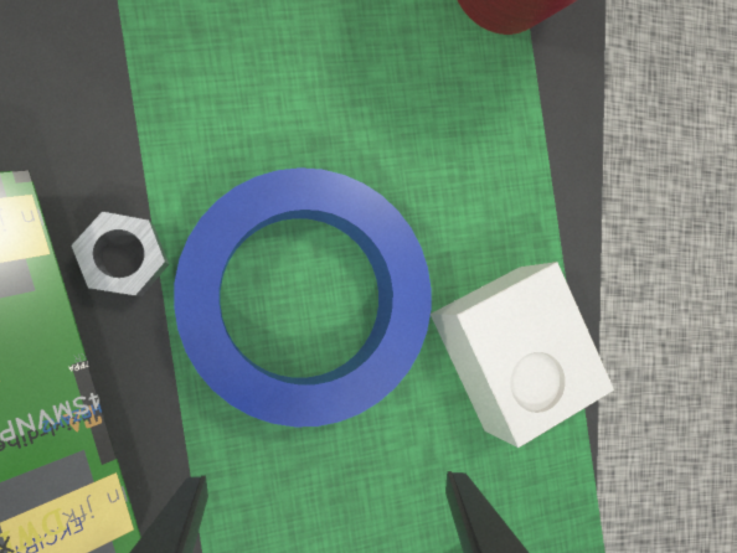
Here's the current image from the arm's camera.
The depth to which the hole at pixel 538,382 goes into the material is 0.4cm.
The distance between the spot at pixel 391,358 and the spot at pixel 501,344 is 5.0cm.
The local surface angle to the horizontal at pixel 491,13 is 81°.
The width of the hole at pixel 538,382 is 2.8cm.
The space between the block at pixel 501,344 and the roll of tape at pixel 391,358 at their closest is 0.9cm.
